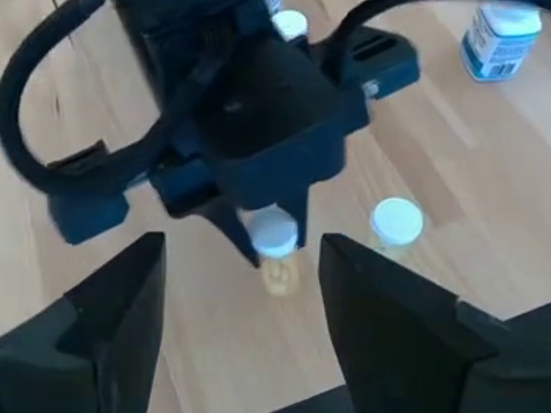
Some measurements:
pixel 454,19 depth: 518mm.
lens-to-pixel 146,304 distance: 84mm.
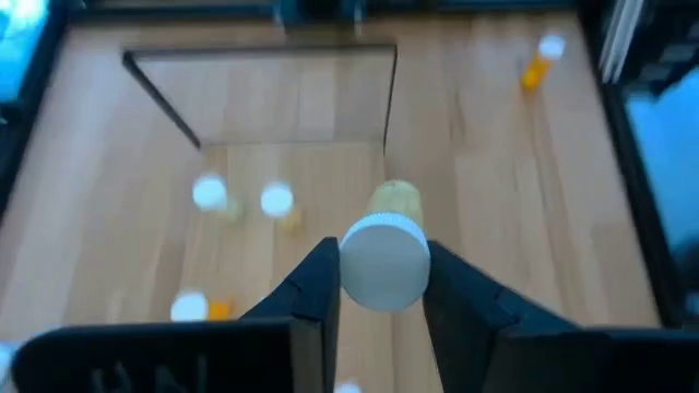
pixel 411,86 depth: 457mm.
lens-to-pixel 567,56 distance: 468mm.
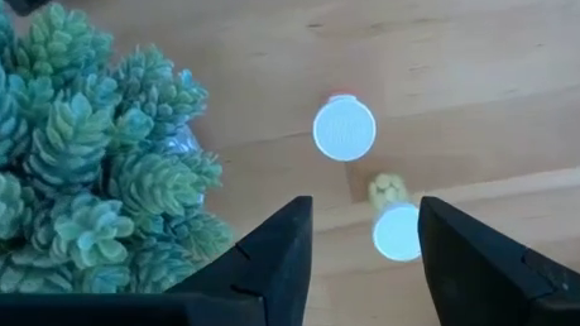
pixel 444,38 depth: 211mm.
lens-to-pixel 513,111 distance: 217mm.
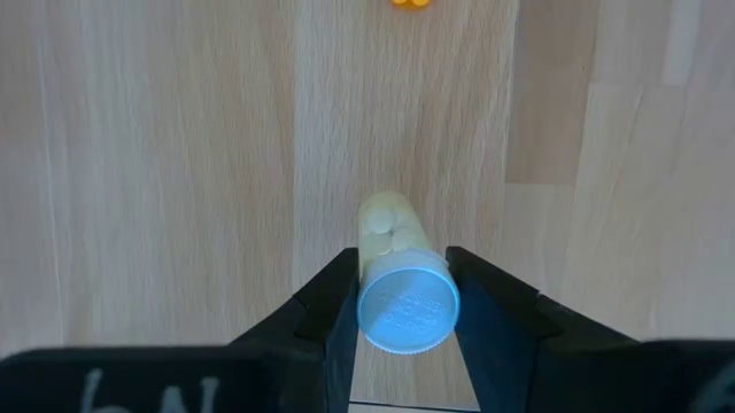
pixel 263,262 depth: 166mm.
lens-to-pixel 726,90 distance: 183mm.
